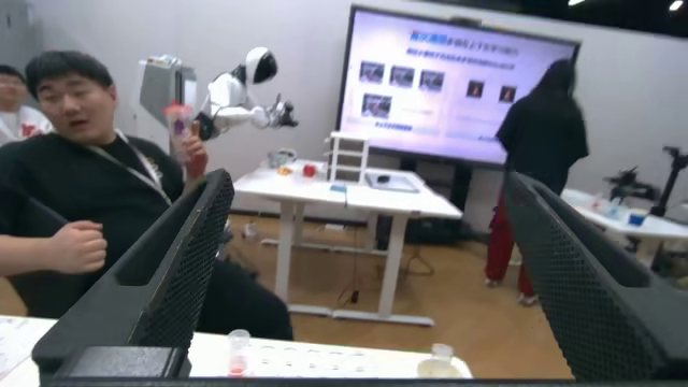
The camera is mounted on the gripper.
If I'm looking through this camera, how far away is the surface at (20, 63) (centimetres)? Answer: approximately 282.6 cm
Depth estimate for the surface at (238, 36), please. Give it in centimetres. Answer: approximately 307.1 cm
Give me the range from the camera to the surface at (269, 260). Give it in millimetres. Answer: approximately 2652 mm
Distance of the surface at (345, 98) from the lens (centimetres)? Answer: approximately 291.2 cm
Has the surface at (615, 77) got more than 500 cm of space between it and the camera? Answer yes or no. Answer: no
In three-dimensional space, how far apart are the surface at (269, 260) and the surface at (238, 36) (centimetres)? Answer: approximately 198.8 cm
